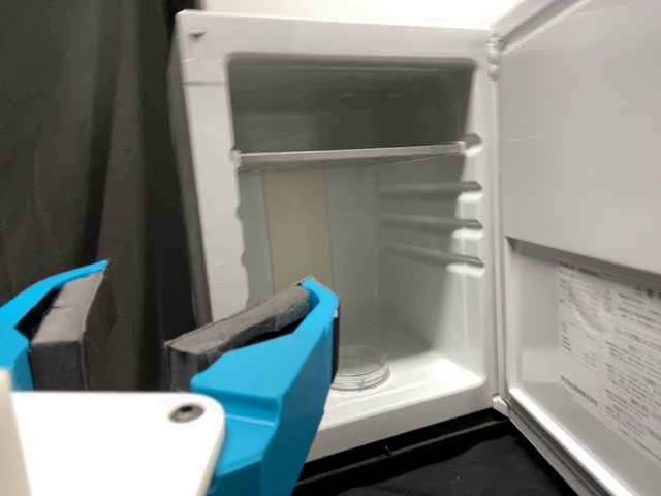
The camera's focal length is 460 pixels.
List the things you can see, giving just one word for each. Fridge, shelf, door, dish, label, gripper, curtain
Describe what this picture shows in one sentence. A blue gripper with dark grey pads is in front of a small white fridge with its door open, which has a shelf near the top and a clear round dish on its floor.
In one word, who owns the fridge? Unknown
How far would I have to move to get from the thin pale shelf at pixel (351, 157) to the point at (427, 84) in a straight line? 13.3 cm
